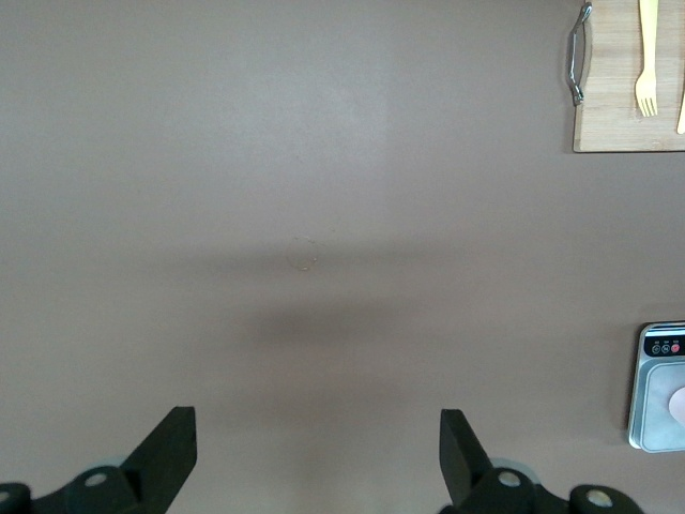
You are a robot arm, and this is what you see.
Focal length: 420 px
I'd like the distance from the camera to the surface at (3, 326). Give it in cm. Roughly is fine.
Roughly 55cm
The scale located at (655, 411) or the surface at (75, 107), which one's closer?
The surface at (75, 107)
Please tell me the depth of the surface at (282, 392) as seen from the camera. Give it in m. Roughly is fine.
Roughly 0.59m
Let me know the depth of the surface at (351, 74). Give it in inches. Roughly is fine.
Roughly 20in
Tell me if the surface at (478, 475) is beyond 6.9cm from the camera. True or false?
True
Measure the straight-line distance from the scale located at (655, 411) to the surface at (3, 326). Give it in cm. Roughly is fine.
Roughly 92cm
